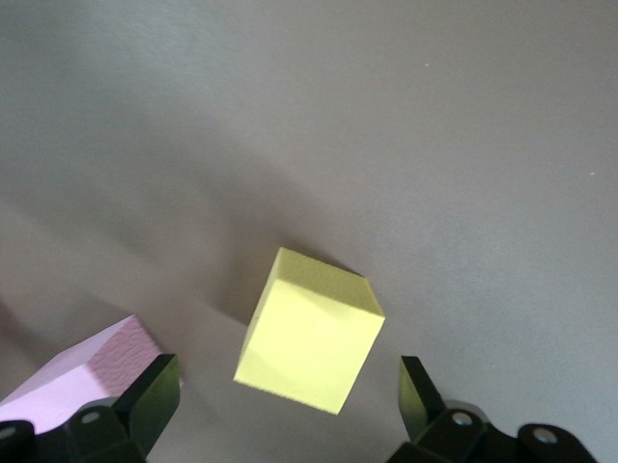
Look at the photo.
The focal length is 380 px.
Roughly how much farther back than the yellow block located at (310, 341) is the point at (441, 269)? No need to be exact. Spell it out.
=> six centimetres
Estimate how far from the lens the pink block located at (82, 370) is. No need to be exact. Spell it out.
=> nineteen centimetres
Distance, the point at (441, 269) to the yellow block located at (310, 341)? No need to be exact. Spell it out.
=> eleven centimetres
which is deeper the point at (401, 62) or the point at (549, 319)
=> the point at (549, 319)
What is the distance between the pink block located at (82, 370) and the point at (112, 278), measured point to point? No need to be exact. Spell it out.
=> seven centimetres
